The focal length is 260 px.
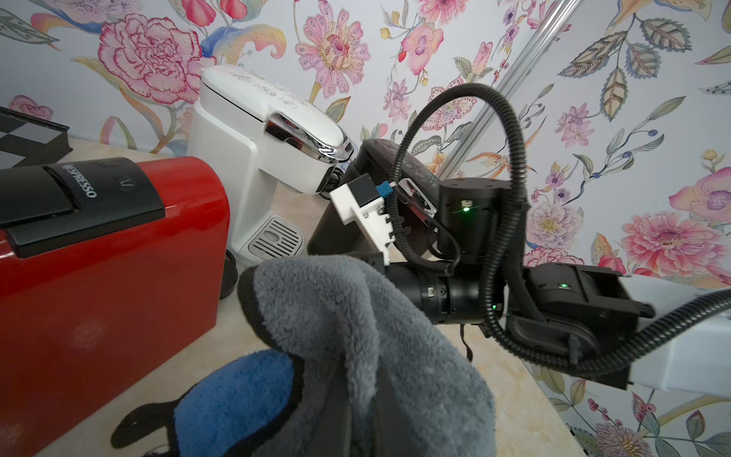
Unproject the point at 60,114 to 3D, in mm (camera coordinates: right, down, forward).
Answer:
(-504, -169, 425)

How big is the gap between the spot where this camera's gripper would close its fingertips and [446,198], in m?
0.141

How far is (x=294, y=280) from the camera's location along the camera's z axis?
9.3 centimetres

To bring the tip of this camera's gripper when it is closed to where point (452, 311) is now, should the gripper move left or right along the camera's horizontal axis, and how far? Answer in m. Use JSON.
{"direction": "right", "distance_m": 0.076}

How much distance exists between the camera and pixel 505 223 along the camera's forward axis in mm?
184

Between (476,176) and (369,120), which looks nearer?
(369,120)

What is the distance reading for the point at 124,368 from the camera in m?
0.233

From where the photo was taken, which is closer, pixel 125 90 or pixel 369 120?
pixel 125 90

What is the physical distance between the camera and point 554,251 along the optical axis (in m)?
0.613

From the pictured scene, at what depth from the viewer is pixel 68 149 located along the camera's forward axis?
0.399 m

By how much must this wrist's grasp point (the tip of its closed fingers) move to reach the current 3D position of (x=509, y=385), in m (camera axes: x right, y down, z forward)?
(0.291, 0.251, 0.409)

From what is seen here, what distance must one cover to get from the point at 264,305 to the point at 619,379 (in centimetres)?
23.1

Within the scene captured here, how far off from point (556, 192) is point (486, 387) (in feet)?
2.303

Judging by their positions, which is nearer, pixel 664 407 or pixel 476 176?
pixel 664 407

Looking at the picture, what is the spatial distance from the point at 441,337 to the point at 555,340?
13.8 cm

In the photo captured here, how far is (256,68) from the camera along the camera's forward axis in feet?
1.594

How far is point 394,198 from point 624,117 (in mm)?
610

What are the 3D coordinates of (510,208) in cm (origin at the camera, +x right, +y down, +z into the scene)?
(10.5, -1.0, 18.2)

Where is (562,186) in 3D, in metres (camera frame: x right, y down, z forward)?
(0.479, -0.083, 0.612)

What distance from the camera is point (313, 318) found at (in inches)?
3.45

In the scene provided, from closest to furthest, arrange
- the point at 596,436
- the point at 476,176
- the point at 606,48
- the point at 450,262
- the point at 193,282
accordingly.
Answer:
1. the point at 450,262
2. the point at 193,282
3. the point at 596,436
4. the point at 606,48
5. the point at 476,176

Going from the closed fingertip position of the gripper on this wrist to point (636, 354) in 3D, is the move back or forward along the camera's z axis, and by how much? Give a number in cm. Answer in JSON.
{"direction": "forward", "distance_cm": 6.2}

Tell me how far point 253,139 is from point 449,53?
0.534 metres

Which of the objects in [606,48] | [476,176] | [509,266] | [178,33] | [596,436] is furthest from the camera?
[476,176]

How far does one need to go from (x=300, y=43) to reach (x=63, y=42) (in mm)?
348

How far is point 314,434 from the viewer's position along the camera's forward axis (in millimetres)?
61

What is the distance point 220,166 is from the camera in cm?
33.0
